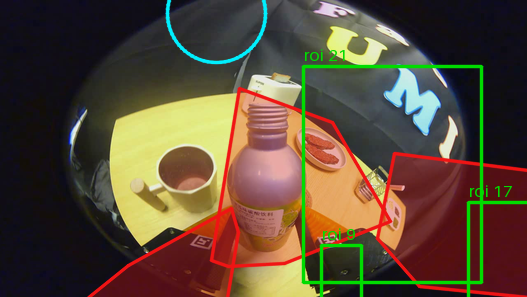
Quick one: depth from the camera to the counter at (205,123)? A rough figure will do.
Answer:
0.39 m
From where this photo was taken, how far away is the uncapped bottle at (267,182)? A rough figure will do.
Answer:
0.08 m
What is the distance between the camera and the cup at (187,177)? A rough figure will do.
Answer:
0.22 m
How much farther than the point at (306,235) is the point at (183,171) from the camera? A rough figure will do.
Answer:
0.13 m
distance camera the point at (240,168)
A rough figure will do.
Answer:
0.09 m
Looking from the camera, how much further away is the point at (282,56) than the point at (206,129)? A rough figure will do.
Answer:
0.25 m
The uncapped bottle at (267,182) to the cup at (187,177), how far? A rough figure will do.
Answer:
0.21 m
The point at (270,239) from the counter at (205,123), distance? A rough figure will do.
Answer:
0.40 m
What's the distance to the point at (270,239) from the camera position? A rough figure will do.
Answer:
0.11 m
